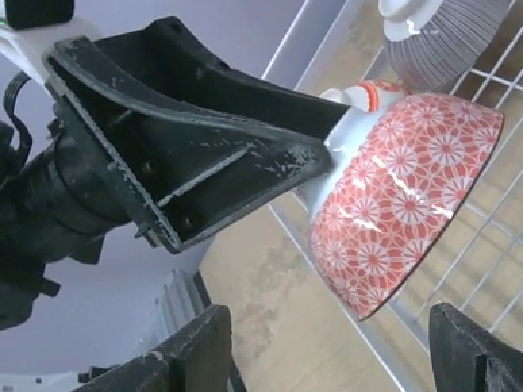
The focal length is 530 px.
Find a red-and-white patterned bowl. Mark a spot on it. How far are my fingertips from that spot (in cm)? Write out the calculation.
Where the fingertips would meet: at (329, 312), depth ≈ 15.0 cm
Red-and-white patterned bowl: at (404, 187), depth ≈ 19.8 cm
Forward = object depth - fingertip depth = 19.8 - 15.0 = 4.8 cm
Right of the fingertips ≈ 2.8 cm
Down from the fingertips ≈ -4.1 cm
Total distance = sqrt(forward^2 + right^2 + down^2) = sqrt(4.8^2 + 2.8^2 + (-4.1)^2) = 6.9 cm
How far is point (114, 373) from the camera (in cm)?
9.5
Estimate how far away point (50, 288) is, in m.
0.349
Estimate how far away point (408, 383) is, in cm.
41.0
